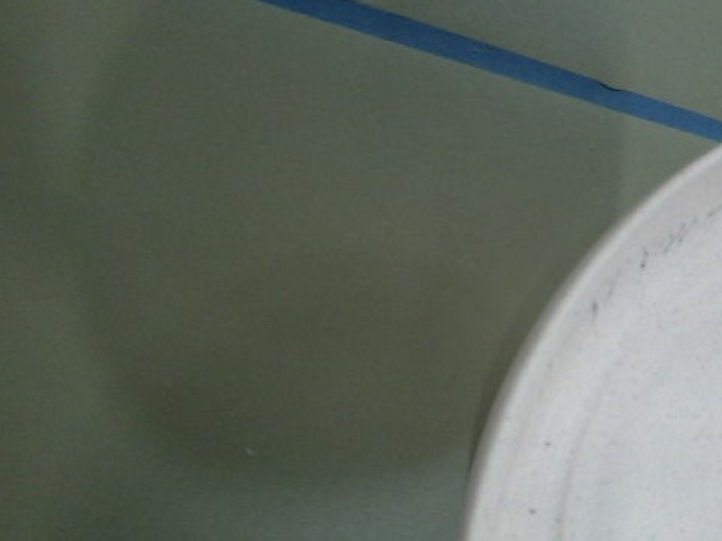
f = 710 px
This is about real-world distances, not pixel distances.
point-to-point distance pixel (376, 275)–pixel (389, 216): 2.3 centimeters
direct distance pixel (531, 370)–pixel (689, 234): 6.1 centimeters
pixel (543, 356) vs pixel (376, 275) nearer: pixel (543, 356)
pixel (20, 333) range from camera: 22.4 centimeters
direct distance pixel (96, 91)–pixel (20, 333): 7.8 centimeters
depth at pixel (689, 234): 18.8 centimeters
pixel (96, 91) depth: 22.1 centimeters
